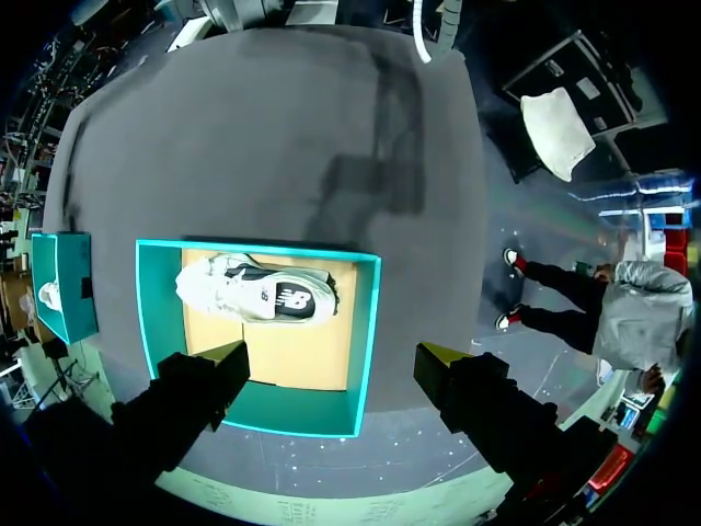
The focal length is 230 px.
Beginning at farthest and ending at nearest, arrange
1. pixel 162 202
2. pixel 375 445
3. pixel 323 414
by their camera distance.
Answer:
1. pixel 375 445
2. pixel 162 202
3. pixel 323 414

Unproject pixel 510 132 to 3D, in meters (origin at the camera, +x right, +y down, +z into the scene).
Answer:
(1.239, -0.957, 1.165)

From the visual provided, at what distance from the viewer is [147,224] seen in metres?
0.382

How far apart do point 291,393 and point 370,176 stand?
0.450 metres

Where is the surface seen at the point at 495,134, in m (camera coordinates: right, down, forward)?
(1.053, -0.879, 1.157)

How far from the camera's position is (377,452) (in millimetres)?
1221

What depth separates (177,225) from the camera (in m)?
0.390

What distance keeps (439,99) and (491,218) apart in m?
1.027

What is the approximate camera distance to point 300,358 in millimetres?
421

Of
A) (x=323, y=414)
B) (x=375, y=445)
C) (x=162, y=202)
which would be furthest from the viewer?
(x=375, y=445)

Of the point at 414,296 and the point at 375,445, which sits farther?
the point at 375,445

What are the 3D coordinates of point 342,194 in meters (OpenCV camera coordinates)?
(-0.001, -0.124, 0.413)

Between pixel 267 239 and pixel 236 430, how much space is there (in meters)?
1.526

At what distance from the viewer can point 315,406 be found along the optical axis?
0.373 m

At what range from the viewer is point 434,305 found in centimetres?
44.1

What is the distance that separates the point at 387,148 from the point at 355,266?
24.1 centimetres

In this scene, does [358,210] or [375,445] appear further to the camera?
[375,445]

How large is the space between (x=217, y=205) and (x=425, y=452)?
2.001 meters

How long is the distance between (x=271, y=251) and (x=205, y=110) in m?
0.415

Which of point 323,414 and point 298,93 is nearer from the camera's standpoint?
point 323,414

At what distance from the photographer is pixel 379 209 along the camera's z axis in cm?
42.0

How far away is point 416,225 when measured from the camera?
42.8cm

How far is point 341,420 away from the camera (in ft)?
1.106
